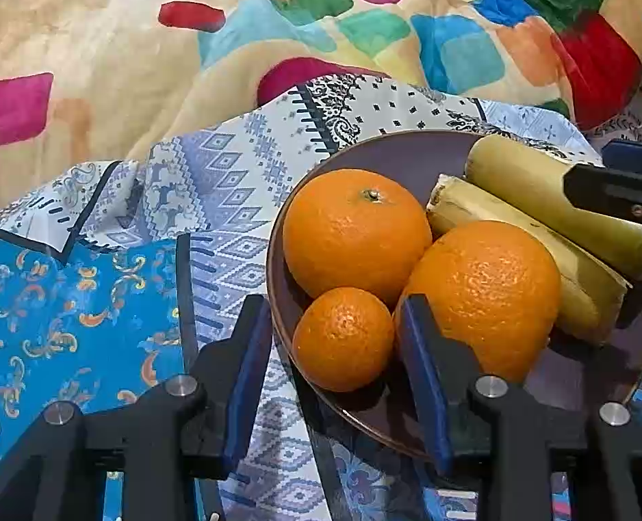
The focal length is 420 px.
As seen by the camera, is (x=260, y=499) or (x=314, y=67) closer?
(x=260, y=499)

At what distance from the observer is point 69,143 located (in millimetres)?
327

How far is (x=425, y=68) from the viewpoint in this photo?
16.51 inches

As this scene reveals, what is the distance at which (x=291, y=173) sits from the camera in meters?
0.310

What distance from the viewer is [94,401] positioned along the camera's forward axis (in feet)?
0.525

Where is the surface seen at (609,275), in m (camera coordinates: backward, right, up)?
(-0.153, 0.125, -0.011)

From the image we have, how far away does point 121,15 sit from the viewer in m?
0.404

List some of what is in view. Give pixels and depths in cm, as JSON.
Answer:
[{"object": "plate", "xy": [597, 368], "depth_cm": 15.8}]

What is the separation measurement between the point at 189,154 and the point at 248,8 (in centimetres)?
20.9

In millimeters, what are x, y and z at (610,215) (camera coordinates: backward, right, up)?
(-132, 110, 14)

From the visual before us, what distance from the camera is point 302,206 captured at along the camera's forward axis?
16.4 cm

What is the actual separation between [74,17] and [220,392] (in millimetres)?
557

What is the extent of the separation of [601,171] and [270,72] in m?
0.276

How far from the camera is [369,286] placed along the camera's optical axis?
0.157m

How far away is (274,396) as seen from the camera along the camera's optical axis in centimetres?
16.6

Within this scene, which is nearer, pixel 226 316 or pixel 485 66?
pixel 226 316

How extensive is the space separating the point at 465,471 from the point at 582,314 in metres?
0.119
